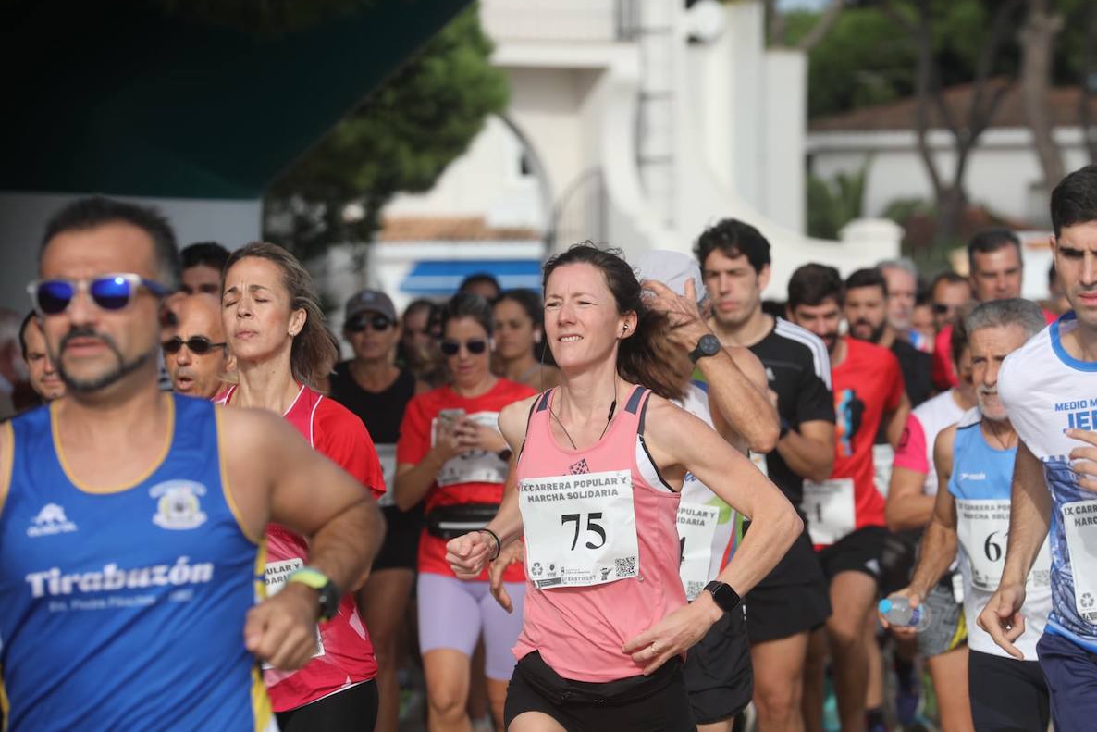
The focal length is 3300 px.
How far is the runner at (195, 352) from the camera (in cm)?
1092.2
